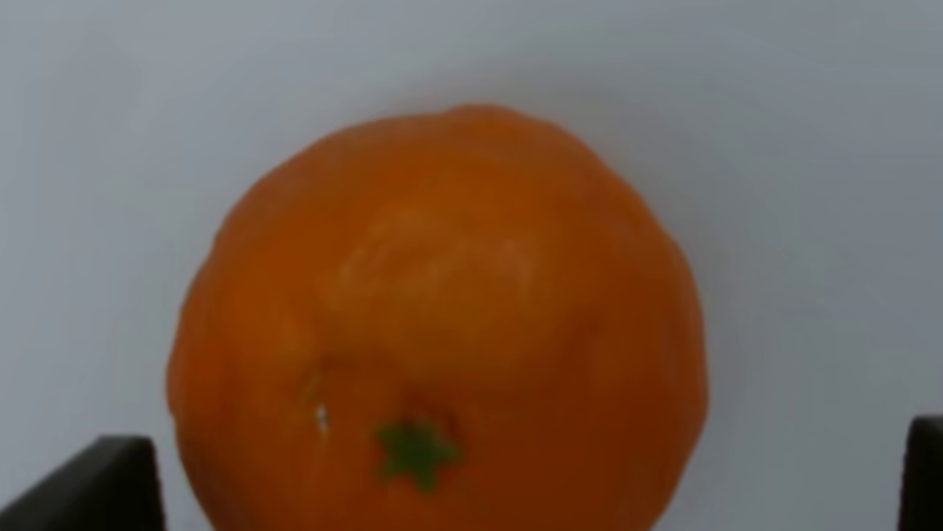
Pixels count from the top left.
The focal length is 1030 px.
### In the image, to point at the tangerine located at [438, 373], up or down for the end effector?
up

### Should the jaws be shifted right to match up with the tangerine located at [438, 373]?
no

